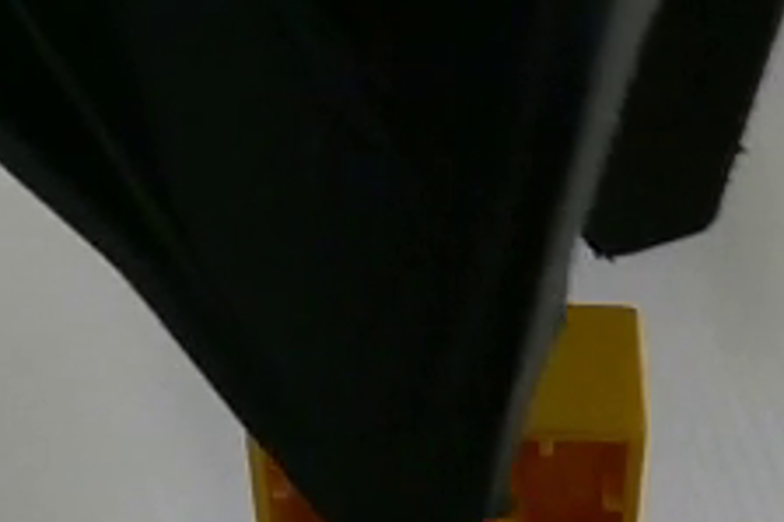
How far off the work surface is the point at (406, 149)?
193mm

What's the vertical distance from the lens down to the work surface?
267mm

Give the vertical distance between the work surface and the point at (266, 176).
190mm

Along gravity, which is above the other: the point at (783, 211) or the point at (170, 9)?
the point at (170, 9)

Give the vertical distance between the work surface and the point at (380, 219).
190mm

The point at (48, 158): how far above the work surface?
191mm

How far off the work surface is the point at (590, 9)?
198mm

